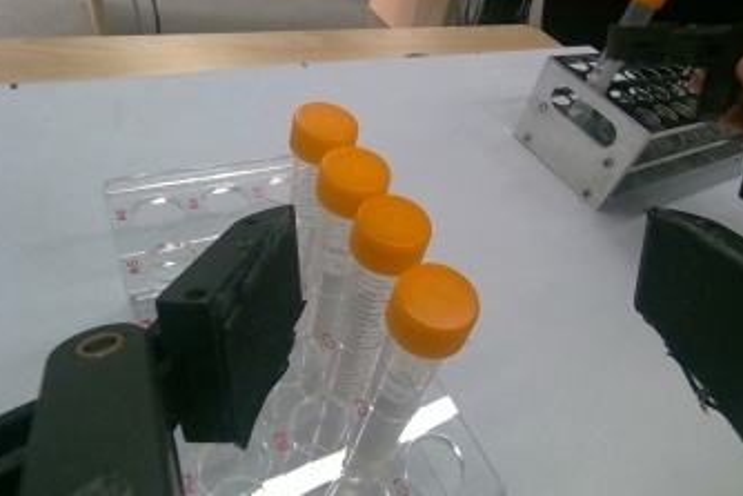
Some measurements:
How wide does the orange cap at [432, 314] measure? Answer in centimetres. Best guess: 2.0 centimeters.
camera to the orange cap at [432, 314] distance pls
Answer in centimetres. Maybe 10.9 centimeters.
